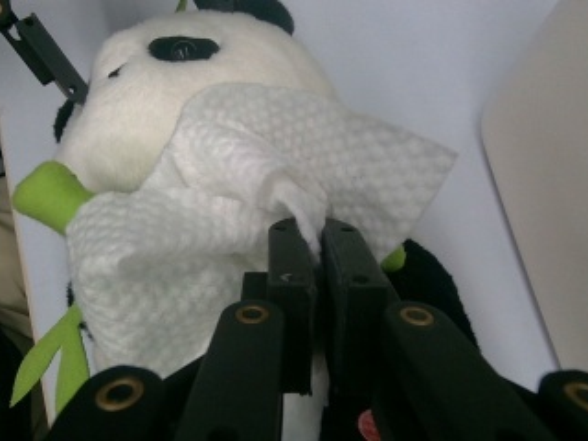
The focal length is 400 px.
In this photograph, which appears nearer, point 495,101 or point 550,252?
point 550,252

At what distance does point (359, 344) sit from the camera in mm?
76

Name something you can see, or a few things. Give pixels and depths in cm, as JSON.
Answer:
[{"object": "quilted white wipe", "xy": [248, 212], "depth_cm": 10.6}]

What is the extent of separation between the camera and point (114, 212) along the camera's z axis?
0.092 meters

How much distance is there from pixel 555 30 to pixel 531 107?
35 millimetres

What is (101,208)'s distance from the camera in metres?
0.092

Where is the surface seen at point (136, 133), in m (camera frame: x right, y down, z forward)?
(-0.055, -0.030, 0.135)

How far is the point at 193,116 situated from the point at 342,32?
0.661 ft

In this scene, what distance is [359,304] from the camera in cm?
7.5

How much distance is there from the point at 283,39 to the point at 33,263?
0.647 feet

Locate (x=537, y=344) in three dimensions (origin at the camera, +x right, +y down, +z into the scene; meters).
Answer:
(0.129, 0.066, 0.219)

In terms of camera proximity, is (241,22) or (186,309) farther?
(241,22)

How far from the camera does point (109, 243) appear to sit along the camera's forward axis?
86 millimetres

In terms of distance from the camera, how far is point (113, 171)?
0.138 meters

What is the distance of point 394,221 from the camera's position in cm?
11.5

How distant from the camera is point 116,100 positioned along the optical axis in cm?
13.7

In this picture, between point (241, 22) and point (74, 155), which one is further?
point (241, 22)

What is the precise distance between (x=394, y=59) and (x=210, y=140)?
203mm
